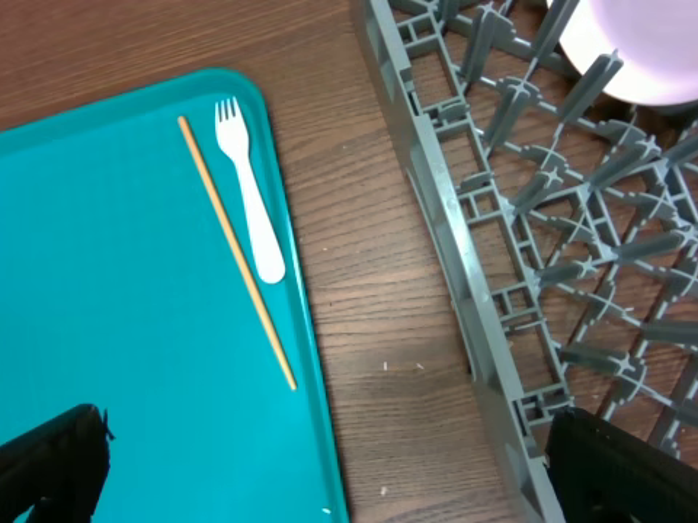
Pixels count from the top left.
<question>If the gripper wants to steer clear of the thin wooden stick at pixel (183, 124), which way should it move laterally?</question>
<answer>Right.</answer>
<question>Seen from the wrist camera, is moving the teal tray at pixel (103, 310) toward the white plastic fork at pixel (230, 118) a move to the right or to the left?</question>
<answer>Right.</answer>
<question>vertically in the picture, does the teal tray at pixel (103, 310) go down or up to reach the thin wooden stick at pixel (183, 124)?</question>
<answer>Up.</answer>
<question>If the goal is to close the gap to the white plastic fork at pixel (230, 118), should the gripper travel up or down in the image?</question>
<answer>Up.</answer>
